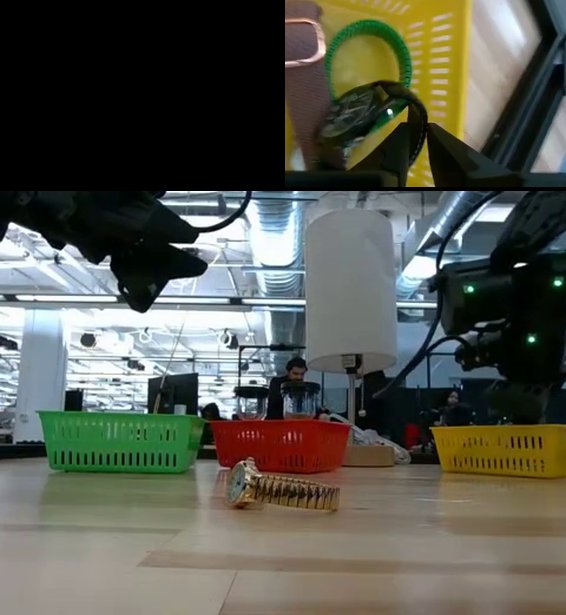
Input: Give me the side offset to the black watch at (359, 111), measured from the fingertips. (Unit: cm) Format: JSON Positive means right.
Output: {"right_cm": -2.9}
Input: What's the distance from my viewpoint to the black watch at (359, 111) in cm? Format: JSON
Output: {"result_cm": 9.4}
